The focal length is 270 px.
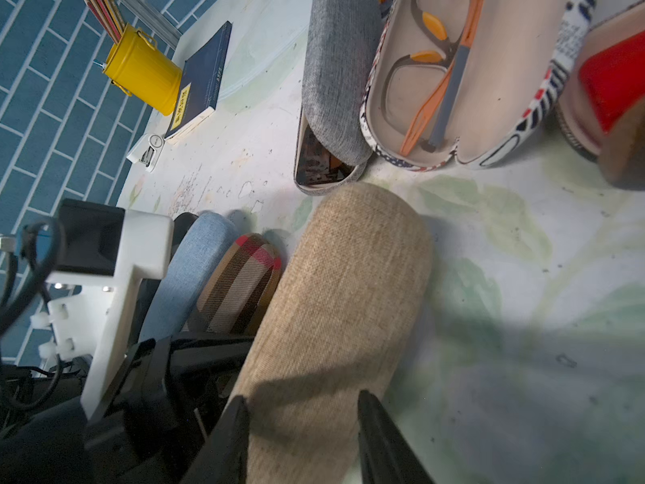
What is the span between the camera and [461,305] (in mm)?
146

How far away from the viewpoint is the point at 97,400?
11.2 centimetres

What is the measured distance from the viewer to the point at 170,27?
71.8 centimetres

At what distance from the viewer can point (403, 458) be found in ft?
0.217

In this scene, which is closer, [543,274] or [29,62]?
[543,274]

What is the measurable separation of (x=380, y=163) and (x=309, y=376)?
0.149 m

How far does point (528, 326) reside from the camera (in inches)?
5.09

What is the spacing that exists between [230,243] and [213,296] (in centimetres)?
5.6

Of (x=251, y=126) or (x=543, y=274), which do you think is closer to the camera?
(x=543, y=274)

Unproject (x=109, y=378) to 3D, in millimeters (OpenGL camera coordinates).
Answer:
(-101, -60, -119)

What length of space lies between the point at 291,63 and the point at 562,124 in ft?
0.926

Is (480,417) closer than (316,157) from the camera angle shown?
Yes

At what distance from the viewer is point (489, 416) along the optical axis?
0.414 feet

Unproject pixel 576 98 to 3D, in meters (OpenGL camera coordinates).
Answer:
(0.111, 0.059, -0.131)

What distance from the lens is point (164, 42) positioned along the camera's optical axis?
28.08 inches

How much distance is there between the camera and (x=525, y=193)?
147mm

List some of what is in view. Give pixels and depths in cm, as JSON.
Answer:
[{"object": "lid", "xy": [339, 293], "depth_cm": 11.1}]

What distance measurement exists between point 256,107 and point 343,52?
0.215 metres
